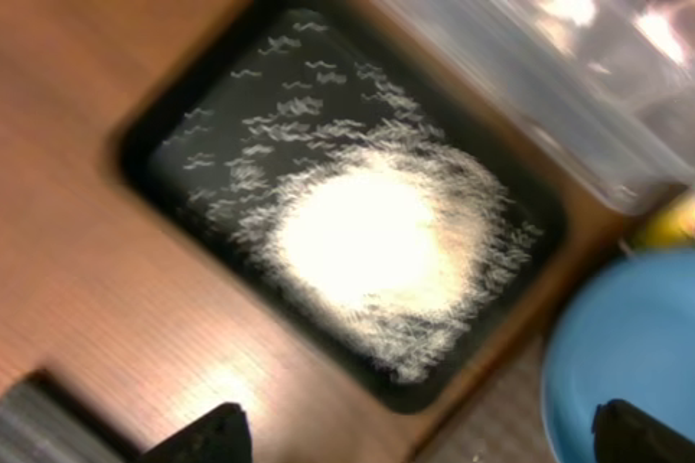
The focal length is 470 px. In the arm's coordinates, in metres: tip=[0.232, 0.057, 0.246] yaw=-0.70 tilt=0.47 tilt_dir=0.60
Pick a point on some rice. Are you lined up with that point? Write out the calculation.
Rice: pixel (372, 247)
Going straight down, the gripper lands at: (369, 306)
Gap right in the picture ≈ 0.002 m
Gap up in the picture ≈ 0.043 m
Picture right, in the arm's axes = (cos(yaw), sin(yaw)) = (cos(-0.70), sin(-0.70)) = (0.765, -0.644)
Picture up, in the arm's axes = (-sin(yaw), cos(yaw)) = (0.644, 0.765)
Move = gap right × picture right + gap up × picture up = 0.002 × (0.765, -0.644) + 0.043 × (0.644, 0.765) = (0.029, 0.032) m
Target = tip + move = (0.232, 0.057) + (0.029, 0.032) = (0.261, 0.089) m
Length of the move = √(0.029² + 0.032²) = 0.043 m
Lined up (within 0.02 m)? 0.043 ≥ 0.02, so no
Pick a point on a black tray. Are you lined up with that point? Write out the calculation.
Black tray: pixel (191, 137)
Going straight down, the gripper lands at: (369, 306)
Gap right in the picture ≈ -0.126 m
Gap up in the picture ≈ 0.117 m
Picture right, in the arm's axes = (cos(yaw), sin(yaw)) = (cos(-0.70), sin(-0.70)) = (0.765, -0.644)
Picture up, in the arm's axes = (-sin(yaw), cos(yaw)) = (0.644, 0.765)
Move = gap right × picture right + gap up × picture up = -0.126 × (0.765, -0.644) + 0.117 × (0.644, 0.765) = (-0.021, 0.171) m
Target = tip + move = (0.232, 0.057) + (-0.021, 0.171) = (0.211, 0.228) m
Length of the move = √((-0.021)² + 0.171²) = 0.172 m
Lined up (within 0.02 m)? 0.172 ≥ 0.02, so no
